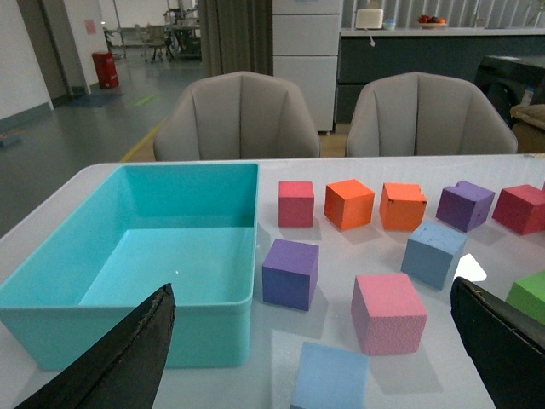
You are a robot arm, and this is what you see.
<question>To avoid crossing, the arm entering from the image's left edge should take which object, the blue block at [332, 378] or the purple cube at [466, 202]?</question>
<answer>The blue block</answer>
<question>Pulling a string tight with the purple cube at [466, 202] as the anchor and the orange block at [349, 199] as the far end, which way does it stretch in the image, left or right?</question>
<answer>Left</answer>
